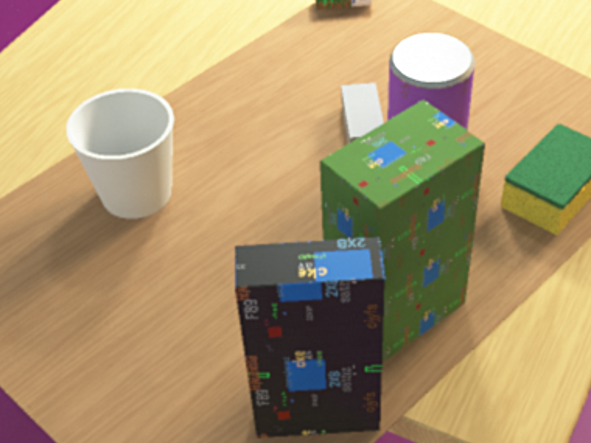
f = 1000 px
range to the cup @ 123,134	92 cm
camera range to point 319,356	67 cm
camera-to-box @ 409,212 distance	68 cm
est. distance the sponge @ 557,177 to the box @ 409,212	24 cm
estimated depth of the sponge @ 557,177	86 cm
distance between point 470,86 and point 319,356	32 cm
